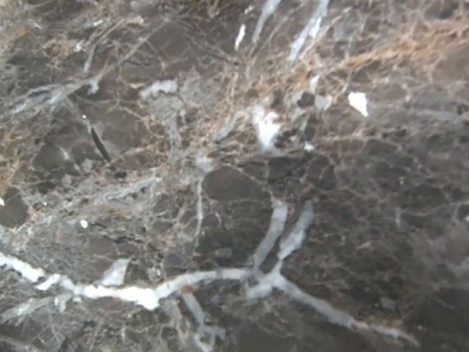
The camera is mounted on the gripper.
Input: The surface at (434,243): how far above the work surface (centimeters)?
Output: It's 0 centimeters up.
